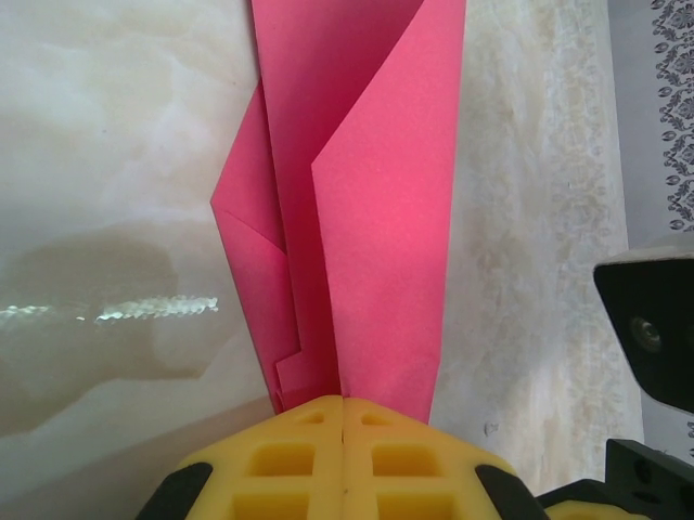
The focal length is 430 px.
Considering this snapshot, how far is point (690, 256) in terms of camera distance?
3.44 inches

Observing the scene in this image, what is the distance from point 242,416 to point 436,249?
60 mm

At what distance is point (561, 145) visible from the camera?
298 mm

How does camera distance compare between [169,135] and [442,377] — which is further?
[442,377]

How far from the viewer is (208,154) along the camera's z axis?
0.086 meters

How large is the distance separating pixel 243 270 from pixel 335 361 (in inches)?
1.09

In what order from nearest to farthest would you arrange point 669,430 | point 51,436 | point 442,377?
point 51,436
point 442,377
point 669,430

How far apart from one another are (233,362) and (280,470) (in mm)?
24

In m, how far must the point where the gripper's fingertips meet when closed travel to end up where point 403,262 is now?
0.038

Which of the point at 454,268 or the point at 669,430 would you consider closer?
the point at 454,268

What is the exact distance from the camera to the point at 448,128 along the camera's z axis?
0.342 feet

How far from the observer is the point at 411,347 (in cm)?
10.5

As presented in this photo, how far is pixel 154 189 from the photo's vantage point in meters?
0.077

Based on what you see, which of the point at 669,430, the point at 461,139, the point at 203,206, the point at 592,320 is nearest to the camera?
the point at 203,206

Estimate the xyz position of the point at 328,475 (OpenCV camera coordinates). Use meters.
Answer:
(-0.002, 0.030, 0.061)

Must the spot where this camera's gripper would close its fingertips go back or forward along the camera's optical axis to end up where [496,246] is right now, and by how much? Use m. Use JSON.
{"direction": "forward", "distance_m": 0.101}

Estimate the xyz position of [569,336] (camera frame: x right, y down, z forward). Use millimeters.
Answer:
(152, 48, 281)

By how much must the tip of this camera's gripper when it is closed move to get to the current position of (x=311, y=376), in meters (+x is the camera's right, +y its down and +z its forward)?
(-0.007, -0.009, 0.001)

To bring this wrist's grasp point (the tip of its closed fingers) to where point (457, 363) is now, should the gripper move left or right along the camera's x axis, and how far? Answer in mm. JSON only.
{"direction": "right", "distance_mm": 43}

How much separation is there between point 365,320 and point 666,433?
2.212 ft

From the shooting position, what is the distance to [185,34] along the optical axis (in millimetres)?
84

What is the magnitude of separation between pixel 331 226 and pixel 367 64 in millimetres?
37

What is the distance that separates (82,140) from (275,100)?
0.132 ft

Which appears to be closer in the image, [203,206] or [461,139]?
[203,206]

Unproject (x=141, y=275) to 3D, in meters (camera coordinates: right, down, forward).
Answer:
(-0.035, 0.002, 0.074)

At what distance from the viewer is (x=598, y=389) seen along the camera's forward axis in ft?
1.088

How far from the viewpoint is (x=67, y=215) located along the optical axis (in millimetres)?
66
